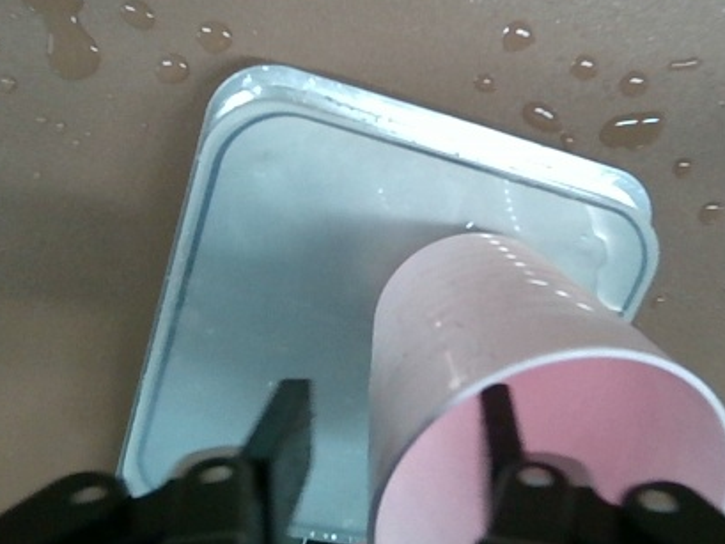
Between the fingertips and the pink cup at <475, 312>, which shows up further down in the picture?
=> The fingertips
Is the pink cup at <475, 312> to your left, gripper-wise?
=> Nope
